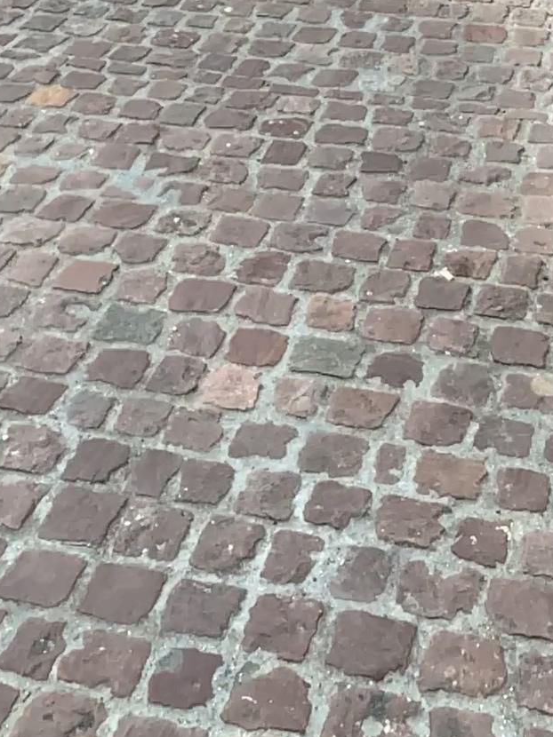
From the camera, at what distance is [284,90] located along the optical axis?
3.14 meters

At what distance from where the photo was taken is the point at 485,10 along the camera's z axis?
3.49m

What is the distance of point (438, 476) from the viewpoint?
2.09 meters

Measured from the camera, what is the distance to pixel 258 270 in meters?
2.55

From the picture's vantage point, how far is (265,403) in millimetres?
2242

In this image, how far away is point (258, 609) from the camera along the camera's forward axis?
1.88m

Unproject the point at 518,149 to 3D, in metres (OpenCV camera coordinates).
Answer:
(0.50, -0.45, 2.90)

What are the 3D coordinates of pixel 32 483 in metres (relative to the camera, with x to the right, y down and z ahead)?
(-0.35, 0.16, 2.10)

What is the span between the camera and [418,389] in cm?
226

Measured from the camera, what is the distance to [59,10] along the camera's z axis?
3535 mm

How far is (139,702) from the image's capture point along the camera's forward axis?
176 centimetres
